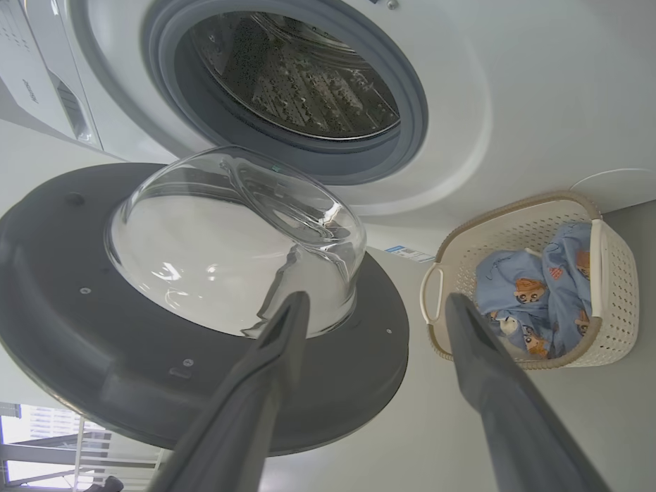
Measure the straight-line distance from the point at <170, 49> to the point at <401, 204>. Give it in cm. 38.0 centimeters
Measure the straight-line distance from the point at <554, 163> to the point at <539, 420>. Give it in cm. 42.3 centimeters
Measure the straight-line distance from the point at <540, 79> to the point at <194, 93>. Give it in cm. 41.9 centimeters
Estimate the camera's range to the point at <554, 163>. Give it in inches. 15.4 inches
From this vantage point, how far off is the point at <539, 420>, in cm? 6.0 centimeters
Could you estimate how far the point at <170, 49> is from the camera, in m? 0.409 meters
